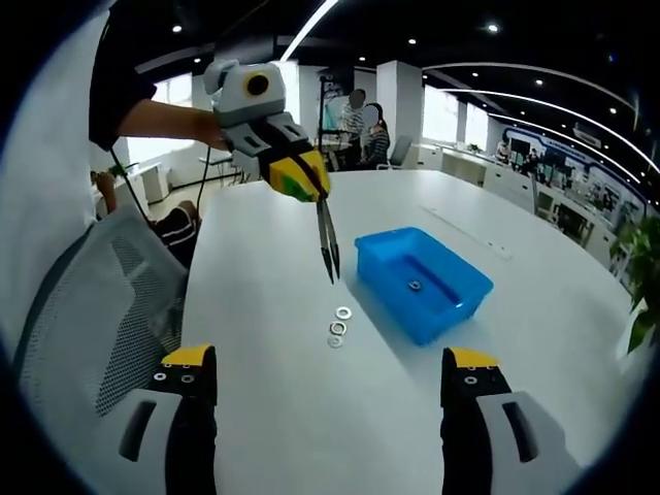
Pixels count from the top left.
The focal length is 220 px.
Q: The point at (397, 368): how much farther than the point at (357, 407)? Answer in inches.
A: About 1.3 inches
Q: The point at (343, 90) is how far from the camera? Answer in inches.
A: About 61.8 inches
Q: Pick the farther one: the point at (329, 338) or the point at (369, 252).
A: The point at (369, 252)
